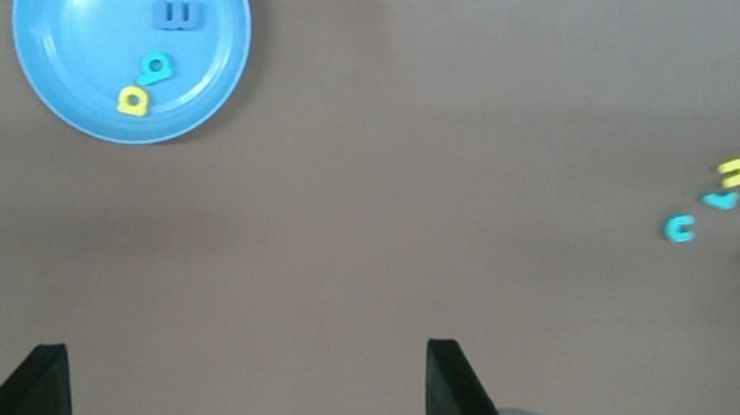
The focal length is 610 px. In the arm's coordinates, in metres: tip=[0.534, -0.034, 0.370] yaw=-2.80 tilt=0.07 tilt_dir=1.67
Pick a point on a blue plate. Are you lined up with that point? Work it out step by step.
Blue plate: at (67, 39)
Going straight down, the gripper lands at: (284, 128)
Gap right in the image ~ -0.185 m
Gap up in the image ~ 0.082 m
Image right, in the arm's axes = (cos(yaw), sin(yaw)) = (cos(-2.80), sin(-2.80)) = (-0.942, -0.335)
Image up, in the arm's axes = (-sin(yaw), cos(yaw)) = (0.335, -0.942)
Move = gap right * image right + gap up * image up = -0.185 * (-0.942, -0.335) + 0.082 * (0.335, -0.942) = (0.202, -0.015) m
New position = tip + move = (0.534, -0.034) + (0.202, -0.015) = (0.736, -0.049) m
Distance to move = sqrt(0.202**2 + (-0.015)**2) = 0.203 m
Lined up (within 0.02 m)? 0.203 >= 0.02, so no
